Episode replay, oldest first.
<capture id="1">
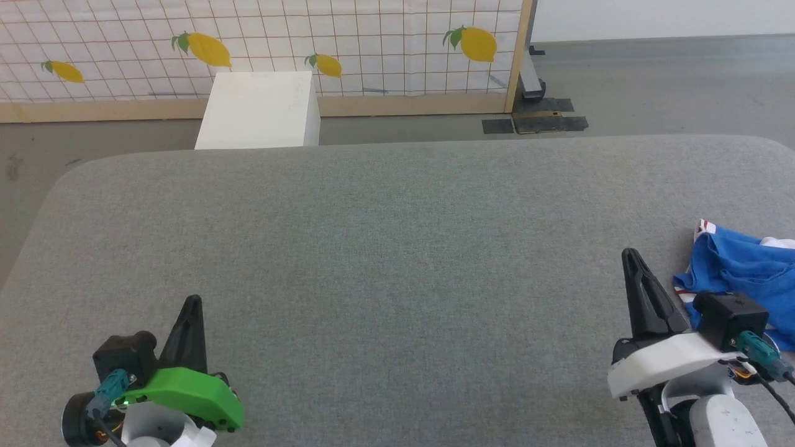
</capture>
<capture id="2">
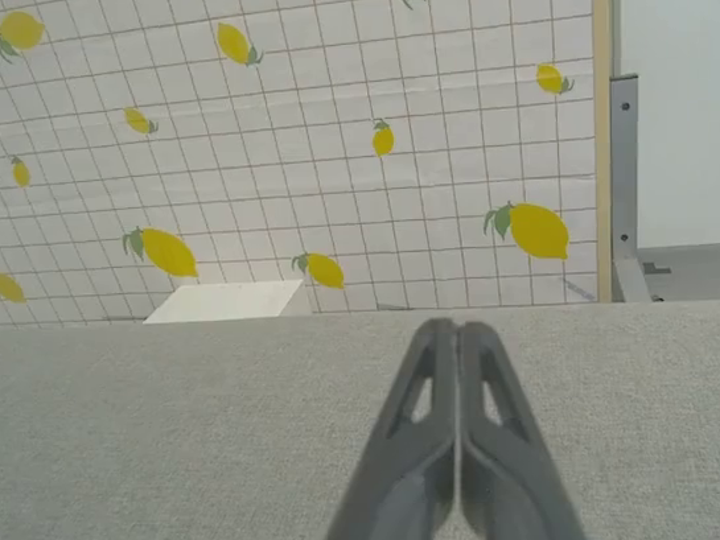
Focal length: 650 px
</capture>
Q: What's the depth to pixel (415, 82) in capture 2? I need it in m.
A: 0.862
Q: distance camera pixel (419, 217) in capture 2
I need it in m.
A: 0.951
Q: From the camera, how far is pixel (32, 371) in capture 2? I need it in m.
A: 0.484
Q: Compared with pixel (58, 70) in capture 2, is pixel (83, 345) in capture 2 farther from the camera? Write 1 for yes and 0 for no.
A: 0
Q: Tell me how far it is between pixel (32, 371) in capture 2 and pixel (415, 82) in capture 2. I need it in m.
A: 0.582
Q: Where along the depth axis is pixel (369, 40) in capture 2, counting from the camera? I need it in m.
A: 0.855
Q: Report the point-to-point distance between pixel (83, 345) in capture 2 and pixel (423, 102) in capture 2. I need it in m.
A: 0.540
